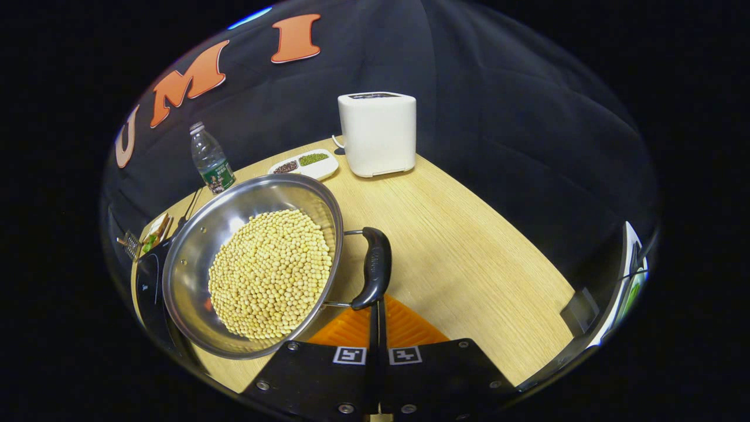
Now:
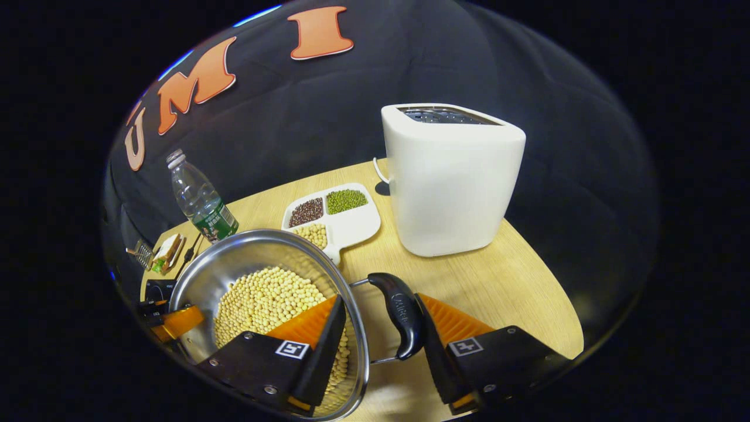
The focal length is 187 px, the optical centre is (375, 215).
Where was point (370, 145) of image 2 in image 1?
[330, 128]
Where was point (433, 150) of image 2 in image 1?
[363, 110]
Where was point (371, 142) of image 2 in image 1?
[331, 126]
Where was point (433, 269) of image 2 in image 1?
[376, 187]
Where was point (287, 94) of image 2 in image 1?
[266, 89]
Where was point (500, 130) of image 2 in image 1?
[404, 97]
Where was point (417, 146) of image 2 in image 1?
[356, 109]
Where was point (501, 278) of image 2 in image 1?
[425, 189]
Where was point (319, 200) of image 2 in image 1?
[293, 162]
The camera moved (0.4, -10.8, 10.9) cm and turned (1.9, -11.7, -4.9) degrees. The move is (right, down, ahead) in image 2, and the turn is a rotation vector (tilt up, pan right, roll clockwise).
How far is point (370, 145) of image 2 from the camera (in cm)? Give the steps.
Same point in image 1: (330, 128)
Lens distortion: too large to triangulate
Estimated depth ≈ 46.8 cm
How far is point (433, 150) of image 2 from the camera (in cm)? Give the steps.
Same point in image 1: (363, 110)
Lens distortion: too large to triangulate
Estimated depth ≈ 11.7 cm
